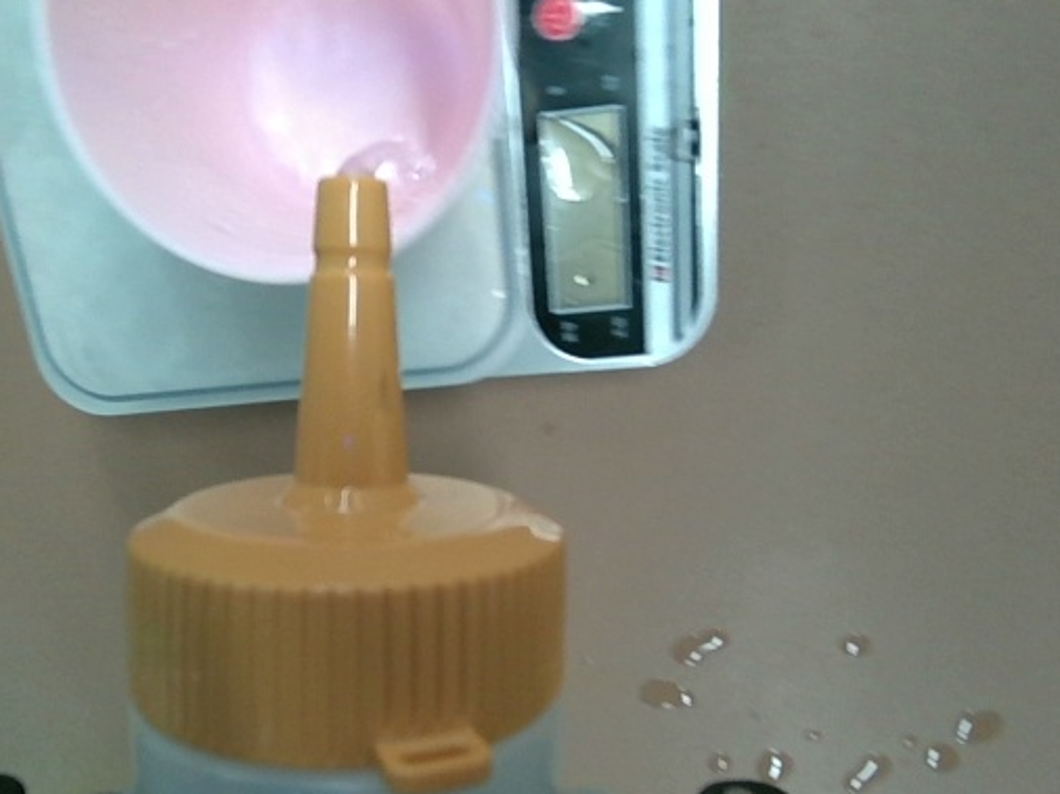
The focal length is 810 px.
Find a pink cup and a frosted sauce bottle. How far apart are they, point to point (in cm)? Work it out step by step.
Pink cup: at (221, 74), depth: about 17.7 cm
Frosted sauce bottle: at (350, 619), depth: about 7.5 cm
Gap across the image: about 10.5 cm
Depth gap = 17.7 - 7.5 = 10.2 cm
Distance = sqrt(gap across the image^2 + depth gap^2) = sqrt(10.5^2 + 10.2^2) = 14.6 cm
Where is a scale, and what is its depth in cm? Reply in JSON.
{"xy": [568, 262], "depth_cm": 22.8}
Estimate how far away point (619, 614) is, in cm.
28.8
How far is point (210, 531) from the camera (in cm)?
9.6
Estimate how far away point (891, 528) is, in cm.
26.5
